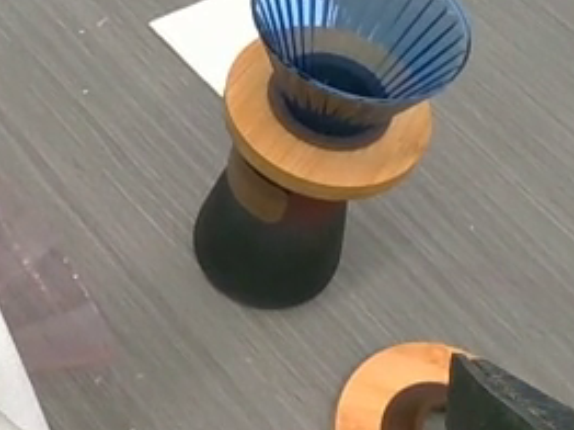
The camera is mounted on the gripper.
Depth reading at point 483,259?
561 millimeters
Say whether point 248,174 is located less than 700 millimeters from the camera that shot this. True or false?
true
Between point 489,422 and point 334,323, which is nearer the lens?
point 489,422
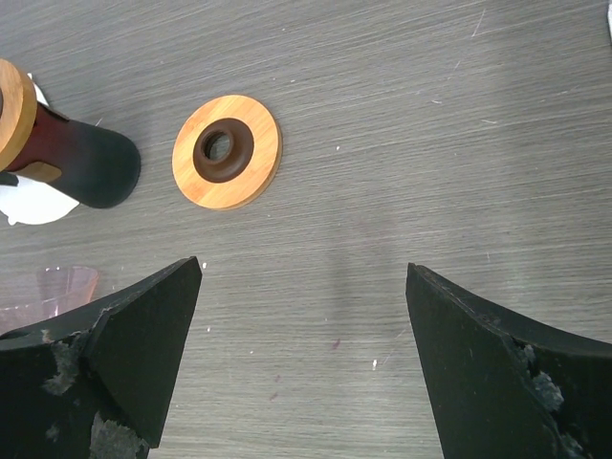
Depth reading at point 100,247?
415 millimeters
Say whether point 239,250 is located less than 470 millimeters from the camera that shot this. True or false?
true
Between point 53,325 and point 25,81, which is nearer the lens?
point 53,325
